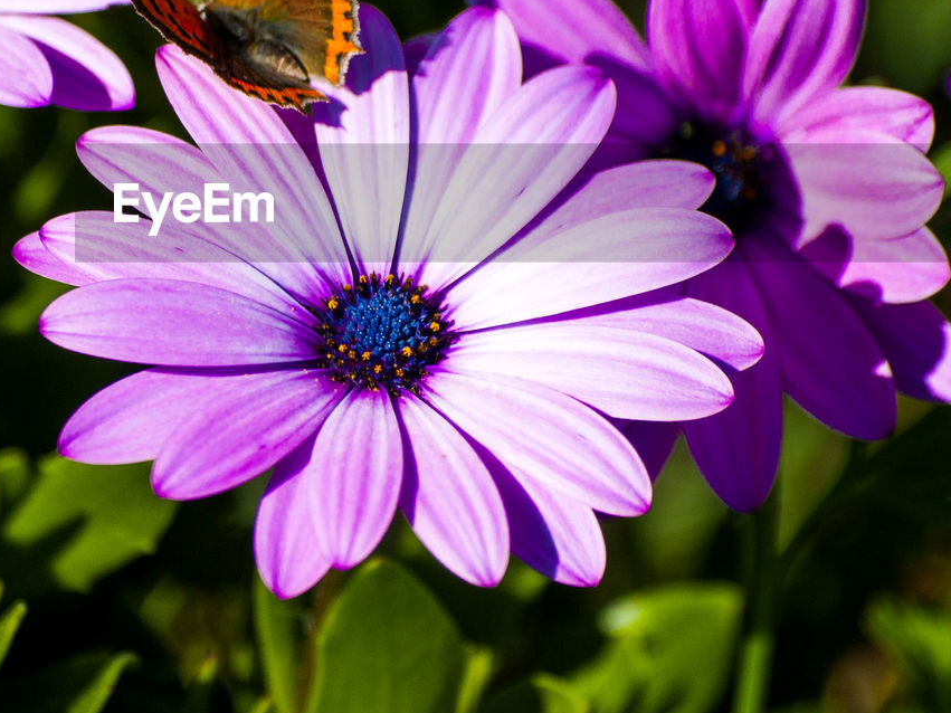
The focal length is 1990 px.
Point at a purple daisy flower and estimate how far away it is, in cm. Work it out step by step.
Location: (400, 311)
Edge pixels: (17, 254), (754, 334)
Size in the image = sqrt((754 - 17)^2 + (334 - 254)^2) = 741 px
Actual size ≈ 6.3 cm
Distance = focal length * actual size / size in the image = 1990 * 6.3 / 741 = 16.9 cm
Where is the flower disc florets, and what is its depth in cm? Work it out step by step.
Location: (381, 333)
Edge pixels: (320, 333), (452, 335)
Size in the image = sqrt((452 - 320)^2 + (335 - 333)^2) = 132 px
Actual size ≈ 1.2 cm
Distance = focal length * actual size / size in the image = 1990 * 1.2 / 132 = 18.1 cm
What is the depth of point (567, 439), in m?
0.161
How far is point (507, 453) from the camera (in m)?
0.163
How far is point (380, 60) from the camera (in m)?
0.177
